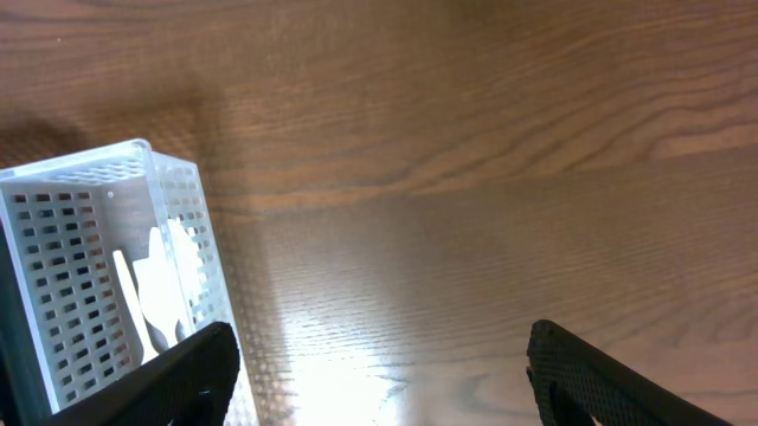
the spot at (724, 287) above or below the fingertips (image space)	above
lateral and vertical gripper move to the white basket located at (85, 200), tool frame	10.7 inches left / 2.6 inches down
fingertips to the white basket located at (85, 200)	14.8 inches
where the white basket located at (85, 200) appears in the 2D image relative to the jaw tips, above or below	above
